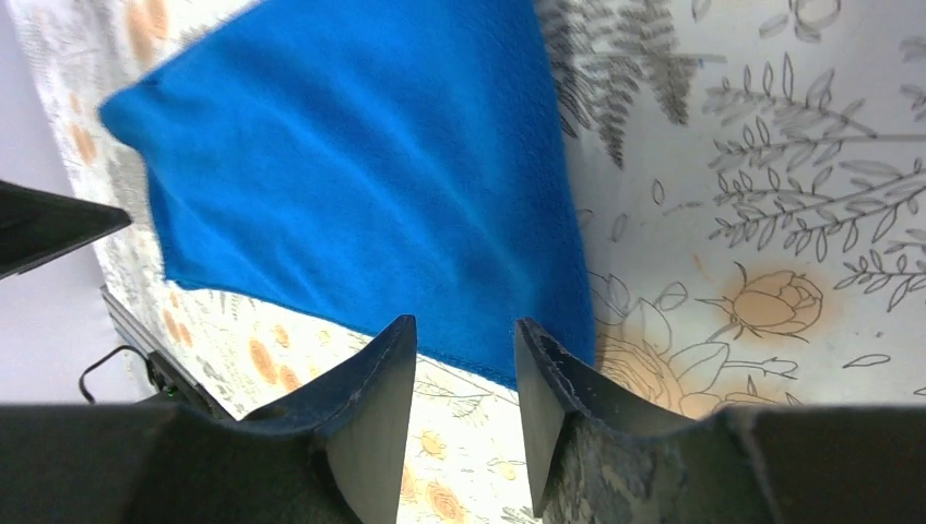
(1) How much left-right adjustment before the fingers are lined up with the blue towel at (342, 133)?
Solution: 5.0 centimeters left.
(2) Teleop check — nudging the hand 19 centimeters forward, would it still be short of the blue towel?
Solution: No.
